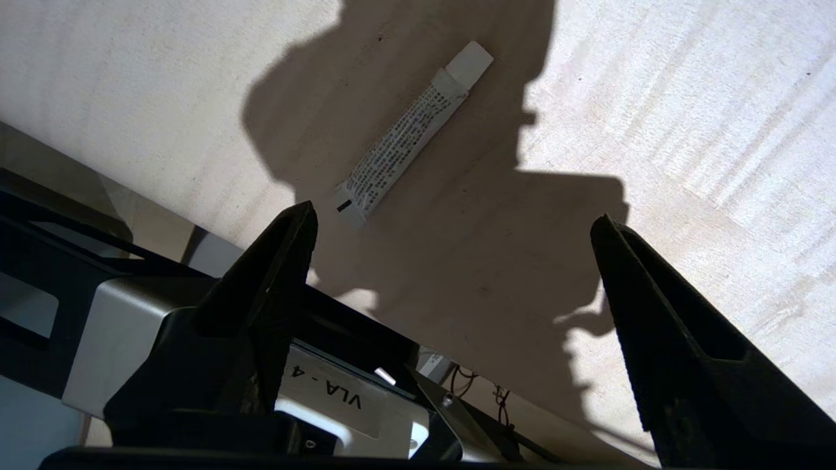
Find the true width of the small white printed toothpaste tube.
1.2 centimeters
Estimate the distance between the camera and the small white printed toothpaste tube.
13.7 centimeters
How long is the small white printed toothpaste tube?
7.5 centimeters
